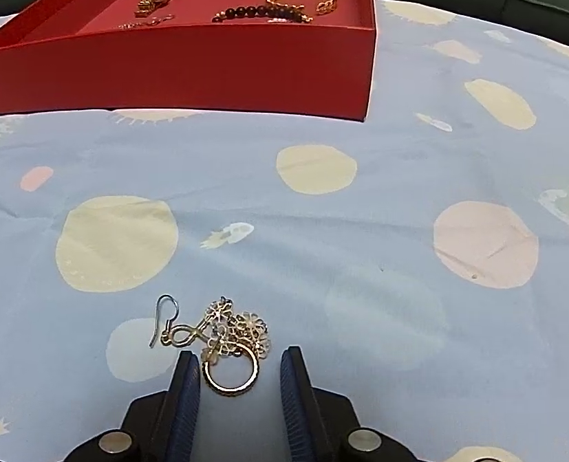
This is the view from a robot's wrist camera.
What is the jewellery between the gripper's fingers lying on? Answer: It is lying on a light blue patterned cloth.
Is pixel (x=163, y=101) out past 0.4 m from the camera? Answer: no
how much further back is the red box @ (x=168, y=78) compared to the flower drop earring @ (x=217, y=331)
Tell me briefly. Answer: Roughly 0.063 m.
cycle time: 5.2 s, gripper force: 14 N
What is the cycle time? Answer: The cycle time is 5.2 s.
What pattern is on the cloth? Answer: The cloth has pale round spots and small rocket shapes on it.
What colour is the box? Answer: Red
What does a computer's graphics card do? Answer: It processes and renders the images shown on the screen.
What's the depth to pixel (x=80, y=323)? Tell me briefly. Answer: Roughly 0.132 m from the viewpoint.
